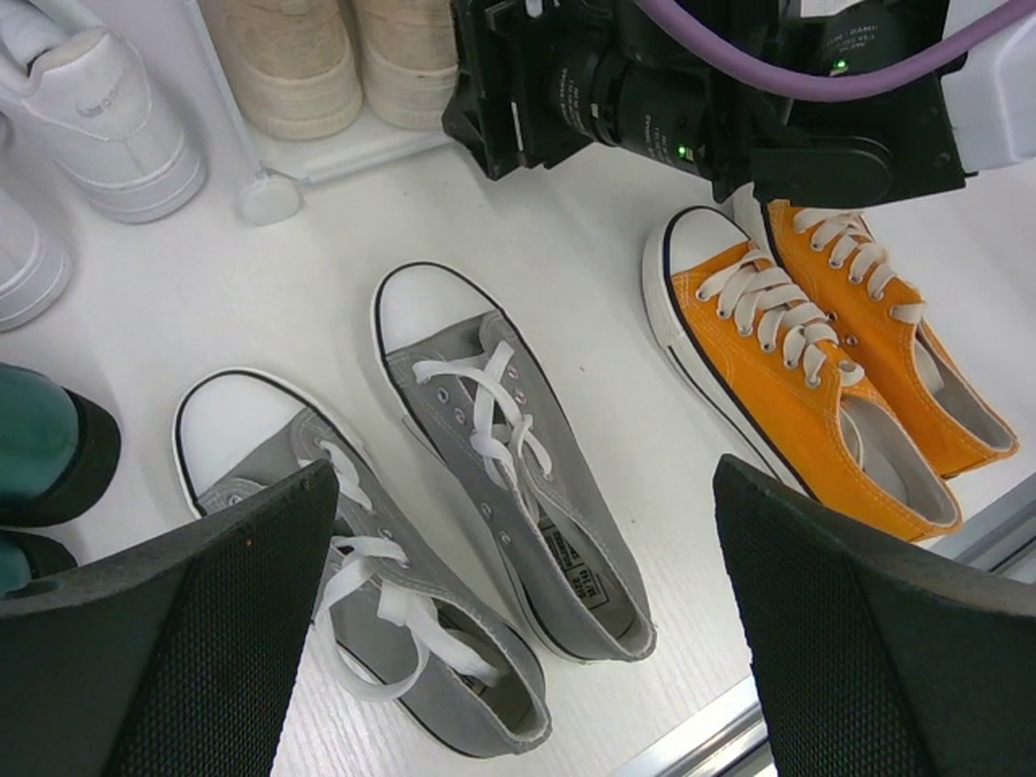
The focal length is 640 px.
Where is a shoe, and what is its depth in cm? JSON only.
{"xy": [473, 389], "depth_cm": 32.4}
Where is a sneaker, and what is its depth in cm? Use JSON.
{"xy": [437, 651], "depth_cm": 28.0}
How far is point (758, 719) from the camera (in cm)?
35.3
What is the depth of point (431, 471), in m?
0.38
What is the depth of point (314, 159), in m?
0.42
